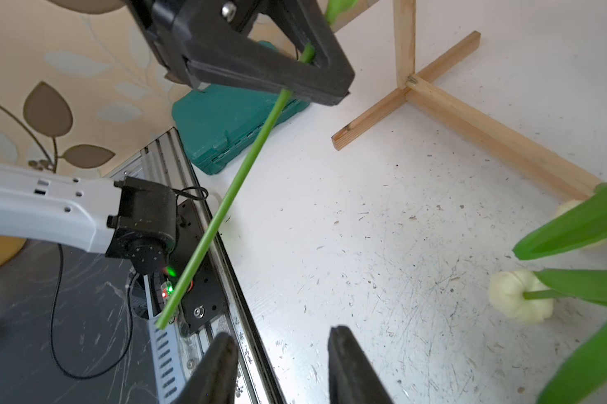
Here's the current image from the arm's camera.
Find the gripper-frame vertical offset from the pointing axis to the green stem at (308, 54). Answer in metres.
up by 0.082
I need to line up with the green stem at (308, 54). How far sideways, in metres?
right by 0.014
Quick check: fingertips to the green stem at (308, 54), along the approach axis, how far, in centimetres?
8.5
